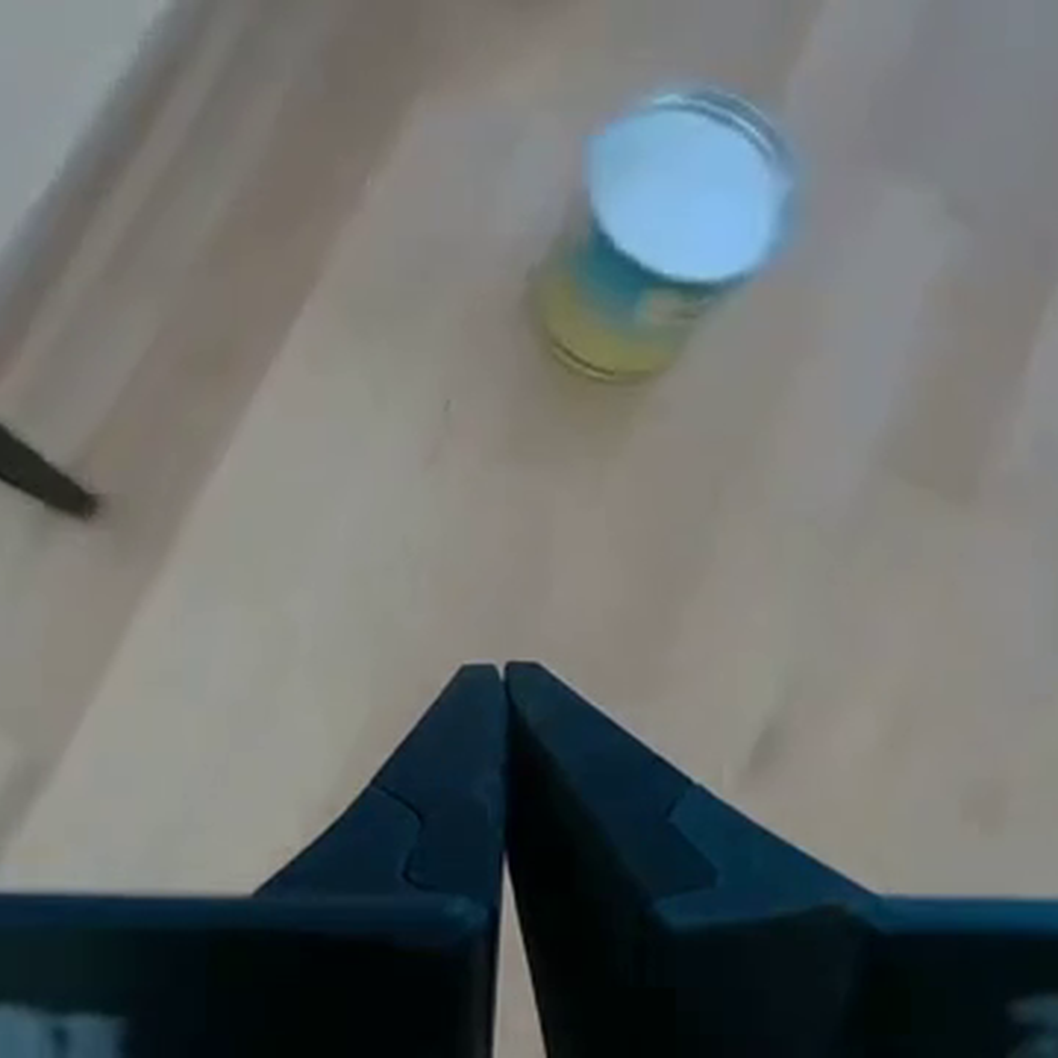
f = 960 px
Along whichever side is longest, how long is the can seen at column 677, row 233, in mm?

106 mm.

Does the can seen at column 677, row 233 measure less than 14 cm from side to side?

Yes.

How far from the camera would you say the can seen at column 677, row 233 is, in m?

0.300 m.

